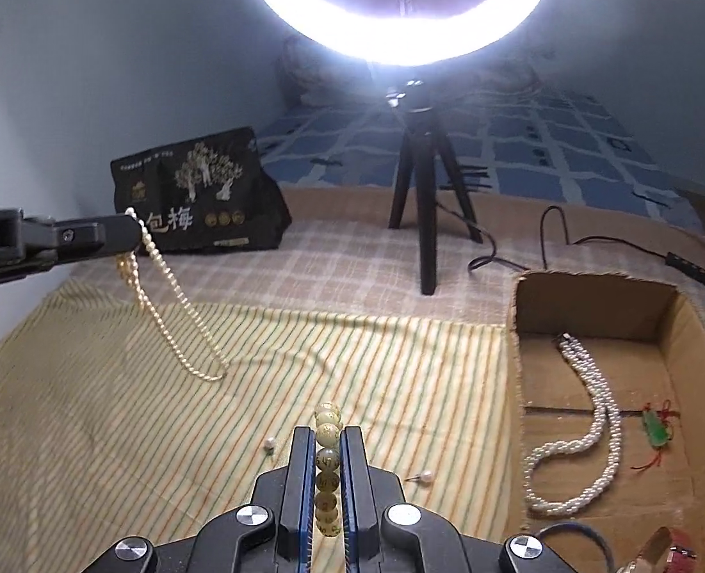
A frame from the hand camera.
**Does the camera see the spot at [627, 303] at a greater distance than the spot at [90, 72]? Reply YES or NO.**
NO

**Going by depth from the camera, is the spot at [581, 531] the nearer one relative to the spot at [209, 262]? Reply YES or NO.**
YES

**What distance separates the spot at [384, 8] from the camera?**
277mm

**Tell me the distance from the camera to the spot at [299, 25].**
295mm

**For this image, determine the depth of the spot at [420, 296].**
384mm

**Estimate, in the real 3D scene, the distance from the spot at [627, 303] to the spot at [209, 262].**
463mm

